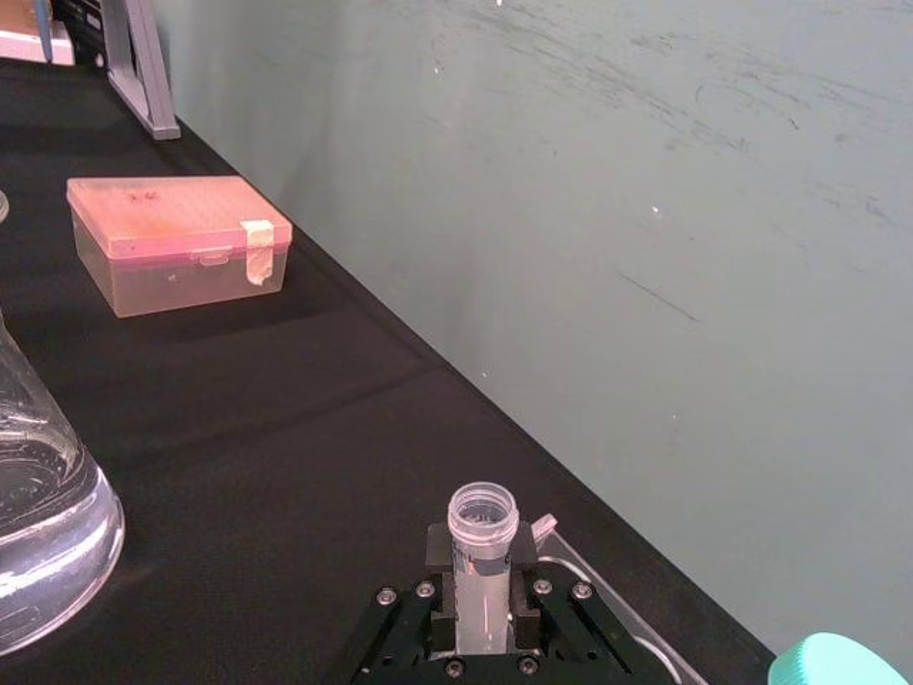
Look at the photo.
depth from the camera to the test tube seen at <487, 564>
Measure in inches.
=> Approximately 6 in
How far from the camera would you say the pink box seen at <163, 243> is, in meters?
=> Approximately 0.33 m
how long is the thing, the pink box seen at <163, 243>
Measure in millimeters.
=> Approximately 133 mm
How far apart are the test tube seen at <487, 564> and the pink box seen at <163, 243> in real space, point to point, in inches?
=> Approximately 11 in
